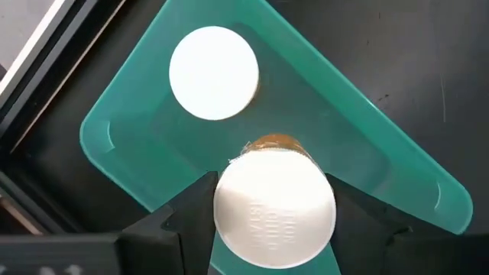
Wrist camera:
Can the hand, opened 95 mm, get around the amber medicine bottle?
yes
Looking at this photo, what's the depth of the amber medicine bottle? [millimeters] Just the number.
86
